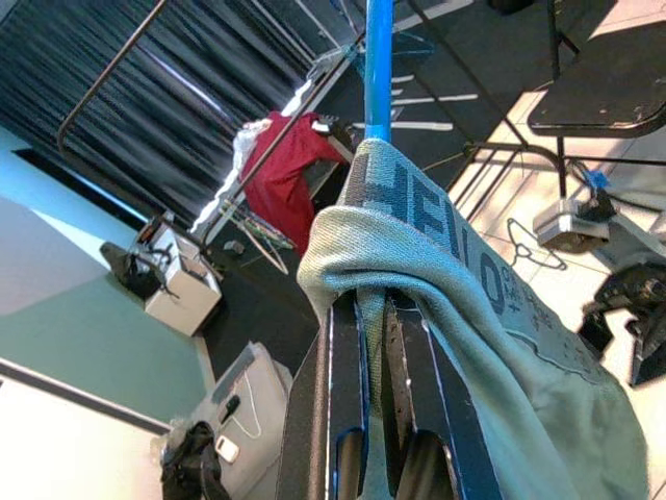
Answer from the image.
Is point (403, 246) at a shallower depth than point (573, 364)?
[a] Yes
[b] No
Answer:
a
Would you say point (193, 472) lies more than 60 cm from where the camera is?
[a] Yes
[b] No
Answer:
a
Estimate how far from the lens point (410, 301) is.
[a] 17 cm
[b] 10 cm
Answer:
b
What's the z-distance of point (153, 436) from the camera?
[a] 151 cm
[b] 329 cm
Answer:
a
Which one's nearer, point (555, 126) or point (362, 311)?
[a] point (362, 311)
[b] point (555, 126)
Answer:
a
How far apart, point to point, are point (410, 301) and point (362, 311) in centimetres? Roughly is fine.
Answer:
1 cm
